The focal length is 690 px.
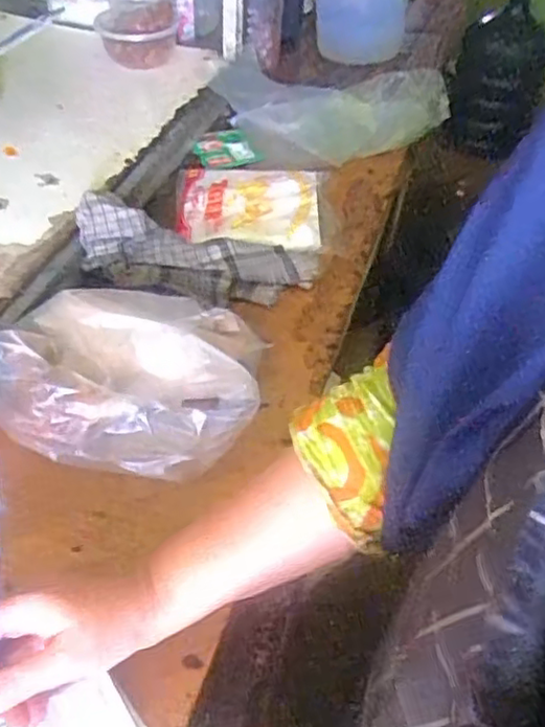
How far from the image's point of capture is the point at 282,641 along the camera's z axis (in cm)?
54.4

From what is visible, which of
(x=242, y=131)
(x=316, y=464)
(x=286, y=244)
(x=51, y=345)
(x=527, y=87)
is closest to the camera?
(x=316, y=464)

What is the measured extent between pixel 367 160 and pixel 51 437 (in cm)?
54.3

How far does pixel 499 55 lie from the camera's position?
1.986m

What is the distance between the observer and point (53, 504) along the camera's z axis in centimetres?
51.1

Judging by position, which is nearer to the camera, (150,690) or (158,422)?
(150,690)

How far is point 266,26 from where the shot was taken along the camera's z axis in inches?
39.25

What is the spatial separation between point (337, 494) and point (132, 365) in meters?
0.216

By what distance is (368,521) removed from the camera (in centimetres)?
41.4

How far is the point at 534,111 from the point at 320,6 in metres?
1.194

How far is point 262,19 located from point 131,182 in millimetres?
397

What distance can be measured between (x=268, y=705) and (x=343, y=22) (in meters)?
1.090

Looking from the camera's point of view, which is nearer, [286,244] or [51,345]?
[51,345]

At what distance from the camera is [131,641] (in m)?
0.391

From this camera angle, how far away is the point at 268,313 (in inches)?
25.94

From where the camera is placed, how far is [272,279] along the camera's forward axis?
68.0 centimetres

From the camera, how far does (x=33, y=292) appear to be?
2.020 ft

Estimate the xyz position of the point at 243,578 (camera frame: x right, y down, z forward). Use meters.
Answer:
(-0.018, 0.130, 0.416)

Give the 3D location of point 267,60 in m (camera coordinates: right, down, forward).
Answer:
(-0.008, -0.460, 1.051)

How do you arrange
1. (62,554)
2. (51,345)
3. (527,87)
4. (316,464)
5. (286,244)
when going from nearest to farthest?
(316,464) → (62,554) → (51,345) → (286,244) → (527,87)

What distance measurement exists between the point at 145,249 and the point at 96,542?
0.297m

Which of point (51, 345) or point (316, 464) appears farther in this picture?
point (51, 345)

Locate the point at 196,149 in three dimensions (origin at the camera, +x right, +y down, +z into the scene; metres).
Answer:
(-0.094, -0.263, 0.846)
